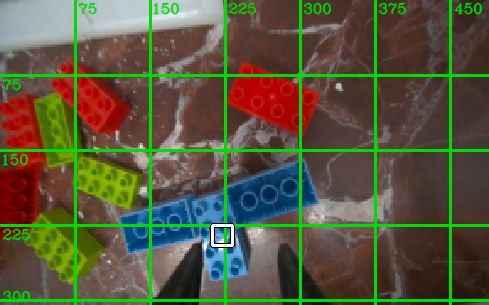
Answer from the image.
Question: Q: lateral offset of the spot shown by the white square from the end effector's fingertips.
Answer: Left by 0.4 inches

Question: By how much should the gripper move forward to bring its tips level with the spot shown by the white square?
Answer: 1.3 inches

